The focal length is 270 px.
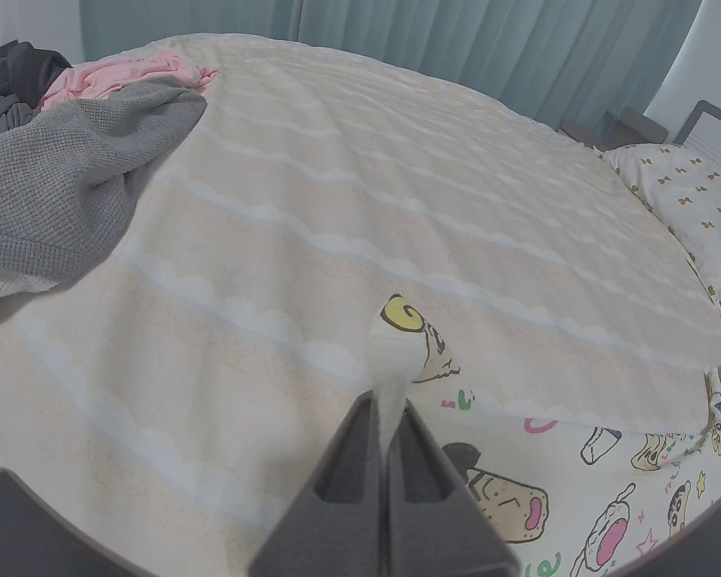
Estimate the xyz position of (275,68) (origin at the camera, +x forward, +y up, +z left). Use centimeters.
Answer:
(43.3, 43.1, 18.0)

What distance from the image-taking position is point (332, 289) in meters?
0.163

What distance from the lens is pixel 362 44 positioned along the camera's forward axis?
904 millimetres

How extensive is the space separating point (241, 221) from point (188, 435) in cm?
13.4

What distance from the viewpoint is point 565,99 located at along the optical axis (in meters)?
0.890

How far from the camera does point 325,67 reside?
54.8 centimetres

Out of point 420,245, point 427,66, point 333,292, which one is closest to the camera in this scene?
point 333,292

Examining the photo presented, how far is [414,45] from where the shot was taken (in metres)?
0.870

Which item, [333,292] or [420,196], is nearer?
[333,292]

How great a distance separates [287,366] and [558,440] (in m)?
0.144

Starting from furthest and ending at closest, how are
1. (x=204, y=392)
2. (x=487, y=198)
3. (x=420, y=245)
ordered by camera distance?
(x=487, y=198)
(x=420, y=245)
(x=204, y=392)

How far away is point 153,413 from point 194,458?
0.089 ft

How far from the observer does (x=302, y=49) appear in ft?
2.094

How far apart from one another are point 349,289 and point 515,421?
11.7 cm

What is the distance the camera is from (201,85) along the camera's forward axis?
1.053 feet

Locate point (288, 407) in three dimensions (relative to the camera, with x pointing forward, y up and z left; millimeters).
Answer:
(119, -54, 32)

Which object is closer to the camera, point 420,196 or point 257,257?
point 257,257

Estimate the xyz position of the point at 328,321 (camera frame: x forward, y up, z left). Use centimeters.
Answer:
(15.0, -1.8, 1.7)

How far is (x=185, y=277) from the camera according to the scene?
146 millimetres

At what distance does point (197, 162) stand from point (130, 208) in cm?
7.5

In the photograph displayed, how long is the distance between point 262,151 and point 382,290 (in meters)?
0.187

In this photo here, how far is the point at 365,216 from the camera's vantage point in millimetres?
209

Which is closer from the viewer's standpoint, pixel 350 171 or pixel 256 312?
pixel 256 312
